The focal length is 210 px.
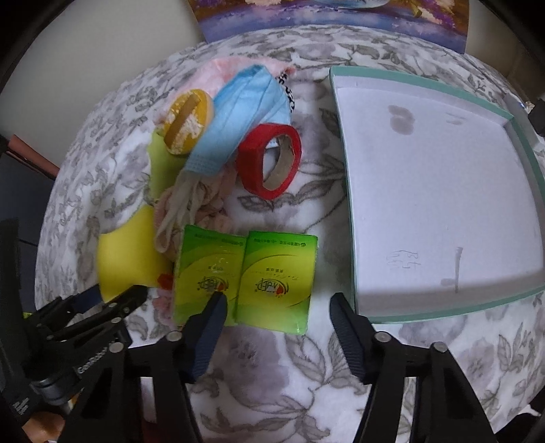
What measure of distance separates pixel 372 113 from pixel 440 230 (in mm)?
126

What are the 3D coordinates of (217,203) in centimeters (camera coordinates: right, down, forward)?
(-4.7, -2.9, 16.0)

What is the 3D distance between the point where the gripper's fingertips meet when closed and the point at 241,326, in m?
0.043

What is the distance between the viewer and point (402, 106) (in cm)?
15.9

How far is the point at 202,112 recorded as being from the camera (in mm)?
111

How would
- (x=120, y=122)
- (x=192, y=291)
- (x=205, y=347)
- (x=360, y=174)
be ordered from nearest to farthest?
(x=205, y=347) → (x=192, y=291) → (x=360, y=174) → (x=120, y=122)

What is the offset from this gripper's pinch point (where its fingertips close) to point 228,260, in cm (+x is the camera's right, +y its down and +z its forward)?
(-3.2, -2.3, 0.3)

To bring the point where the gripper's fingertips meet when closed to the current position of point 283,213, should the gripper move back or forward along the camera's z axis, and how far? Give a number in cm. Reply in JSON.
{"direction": "forward", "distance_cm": 3.2}

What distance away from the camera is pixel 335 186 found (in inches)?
6.21

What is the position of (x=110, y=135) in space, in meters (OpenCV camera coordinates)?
(-0.322, -0.204, 0.273)

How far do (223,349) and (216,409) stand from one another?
0.061 meters

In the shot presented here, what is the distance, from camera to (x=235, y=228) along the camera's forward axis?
0.167 metres

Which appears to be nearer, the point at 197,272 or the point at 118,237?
the point at 197,272

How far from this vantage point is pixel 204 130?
0.114m

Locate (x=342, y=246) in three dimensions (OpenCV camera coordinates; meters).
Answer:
(0.048, 0.004, 0.146)

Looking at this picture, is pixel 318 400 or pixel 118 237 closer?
pixel 318 400

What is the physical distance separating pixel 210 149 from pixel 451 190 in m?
0.196

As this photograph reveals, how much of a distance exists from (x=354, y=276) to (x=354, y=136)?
0.125m

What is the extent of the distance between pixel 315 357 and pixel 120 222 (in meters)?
0.250

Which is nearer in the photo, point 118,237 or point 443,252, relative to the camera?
point 443,252

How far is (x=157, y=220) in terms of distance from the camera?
14.1 cm

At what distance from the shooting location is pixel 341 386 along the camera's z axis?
0.121 m

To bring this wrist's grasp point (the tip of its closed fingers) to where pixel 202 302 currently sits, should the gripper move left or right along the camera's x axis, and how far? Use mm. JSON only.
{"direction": "left", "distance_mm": 47}

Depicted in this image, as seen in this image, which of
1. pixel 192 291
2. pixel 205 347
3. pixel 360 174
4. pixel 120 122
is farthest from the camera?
pixel 120 122

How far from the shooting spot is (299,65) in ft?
0.667

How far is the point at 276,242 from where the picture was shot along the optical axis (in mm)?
133

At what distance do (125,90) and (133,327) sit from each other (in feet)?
1.839
